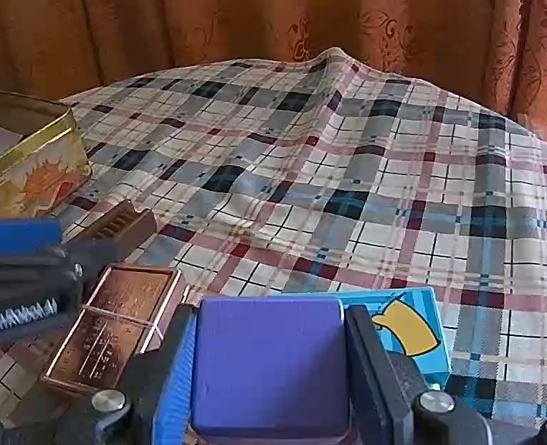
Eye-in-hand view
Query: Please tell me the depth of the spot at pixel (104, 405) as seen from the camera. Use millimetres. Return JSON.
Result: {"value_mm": 75}
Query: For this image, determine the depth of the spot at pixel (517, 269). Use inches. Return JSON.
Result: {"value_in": 7.5}
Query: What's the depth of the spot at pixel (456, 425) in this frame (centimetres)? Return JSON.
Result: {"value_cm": 6.8}
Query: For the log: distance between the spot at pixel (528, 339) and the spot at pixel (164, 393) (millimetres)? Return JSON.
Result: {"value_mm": 154}
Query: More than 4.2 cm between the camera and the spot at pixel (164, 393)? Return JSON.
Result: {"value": true}
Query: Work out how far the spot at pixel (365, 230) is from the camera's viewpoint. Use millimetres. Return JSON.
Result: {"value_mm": 231}
